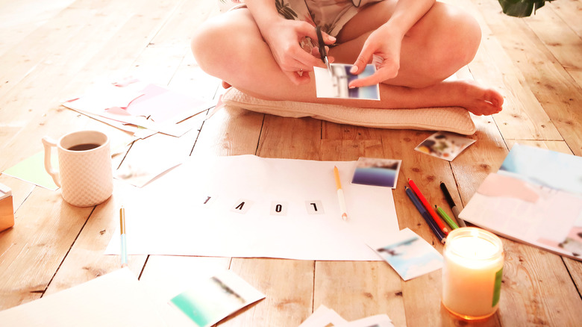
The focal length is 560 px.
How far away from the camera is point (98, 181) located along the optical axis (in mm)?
1239

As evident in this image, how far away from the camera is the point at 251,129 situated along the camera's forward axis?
159 centimetres

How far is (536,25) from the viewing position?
2.34 metres

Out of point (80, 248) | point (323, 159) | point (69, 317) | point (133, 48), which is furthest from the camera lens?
point (133, 48)

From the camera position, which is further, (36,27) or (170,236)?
(36,27)

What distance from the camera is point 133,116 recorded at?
1.65 m

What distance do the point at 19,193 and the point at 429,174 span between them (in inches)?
38.2

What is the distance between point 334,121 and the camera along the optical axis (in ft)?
5.30

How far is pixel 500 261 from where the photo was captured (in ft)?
2.87

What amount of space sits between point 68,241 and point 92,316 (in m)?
0.28

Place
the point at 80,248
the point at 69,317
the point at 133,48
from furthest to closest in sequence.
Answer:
the point at 133,48 > the point at 80,248 > the point at 69,317

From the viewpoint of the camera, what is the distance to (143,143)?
1.53 meters

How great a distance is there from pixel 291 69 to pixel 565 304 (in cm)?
79

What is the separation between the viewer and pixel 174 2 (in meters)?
2.71

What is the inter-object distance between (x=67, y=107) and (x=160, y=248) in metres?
0.79

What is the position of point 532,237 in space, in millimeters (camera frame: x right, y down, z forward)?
(483, 149, 1125)

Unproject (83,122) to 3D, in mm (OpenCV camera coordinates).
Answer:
(-601, -120, 1631)

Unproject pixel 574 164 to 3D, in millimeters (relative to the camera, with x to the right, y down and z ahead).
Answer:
(688, 3, 1365)

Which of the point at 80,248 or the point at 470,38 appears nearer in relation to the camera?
the point at 80,248

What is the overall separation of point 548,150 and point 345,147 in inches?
20.3

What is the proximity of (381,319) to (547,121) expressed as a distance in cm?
96

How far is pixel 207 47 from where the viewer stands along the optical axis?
1.51m
